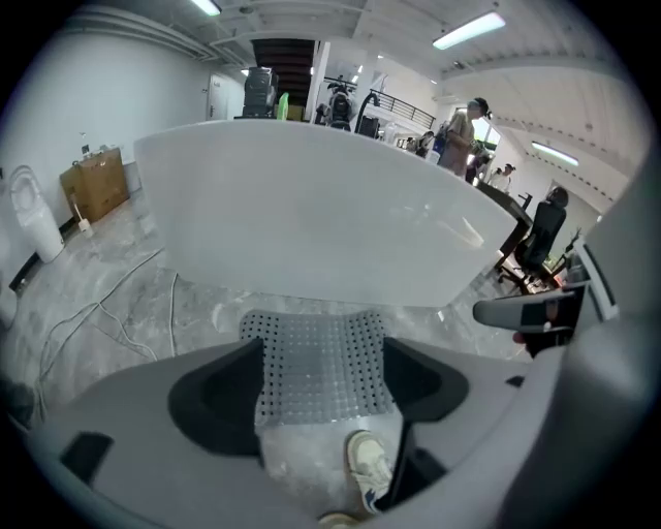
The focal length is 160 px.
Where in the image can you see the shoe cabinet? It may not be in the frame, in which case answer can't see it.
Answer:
can't see it
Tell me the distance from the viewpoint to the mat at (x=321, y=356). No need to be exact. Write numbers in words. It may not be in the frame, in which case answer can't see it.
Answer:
four hundred sixty-seven millimetres
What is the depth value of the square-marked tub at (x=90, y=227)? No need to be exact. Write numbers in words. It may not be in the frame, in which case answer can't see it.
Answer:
can't see it
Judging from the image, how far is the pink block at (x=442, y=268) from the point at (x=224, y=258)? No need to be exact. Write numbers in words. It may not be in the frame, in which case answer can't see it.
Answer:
can't see it
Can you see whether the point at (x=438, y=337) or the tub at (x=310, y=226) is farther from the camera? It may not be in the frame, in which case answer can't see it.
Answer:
the point at (x=438, y=337)
